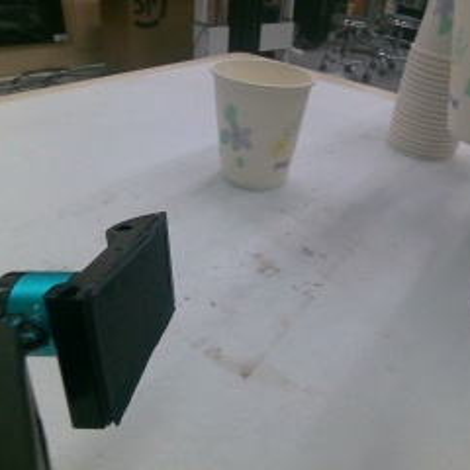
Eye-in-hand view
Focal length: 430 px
Operator: Measure the width of the cup near <263, 87> from the image. In millimeters, please. Number only.
Robot: 58
Operator: Work out how long the cup near <263, 87> is. In millimeters, please. Number only.
Robot: 101
